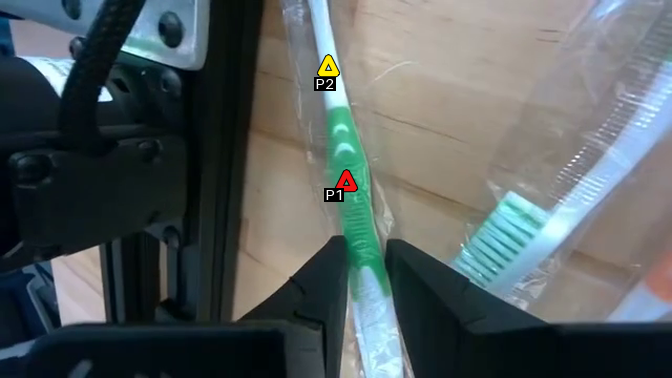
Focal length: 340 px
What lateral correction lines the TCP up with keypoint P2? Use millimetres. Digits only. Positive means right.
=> -13
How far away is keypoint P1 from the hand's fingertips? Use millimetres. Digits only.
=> 26
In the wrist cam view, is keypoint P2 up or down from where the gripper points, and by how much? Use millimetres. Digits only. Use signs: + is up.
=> 56
